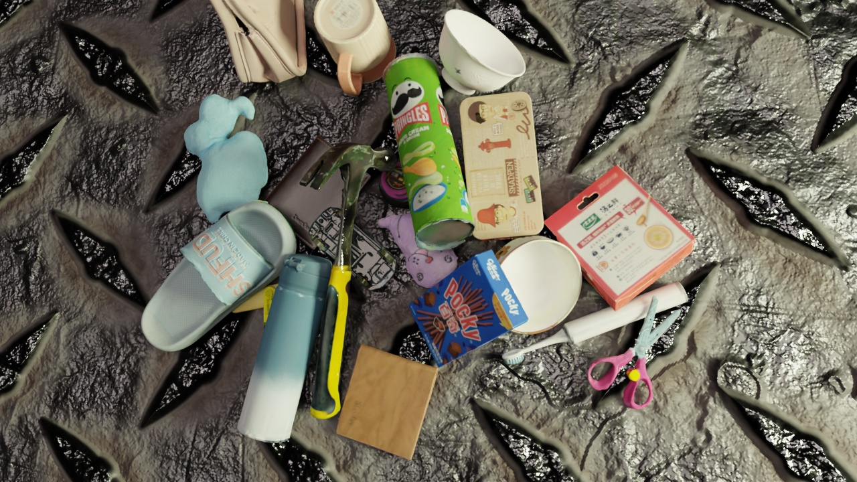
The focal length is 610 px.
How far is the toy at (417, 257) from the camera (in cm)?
75.2
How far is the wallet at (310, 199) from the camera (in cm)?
79.5
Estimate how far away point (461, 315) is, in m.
0.672
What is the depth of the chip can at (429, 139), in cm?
72.6
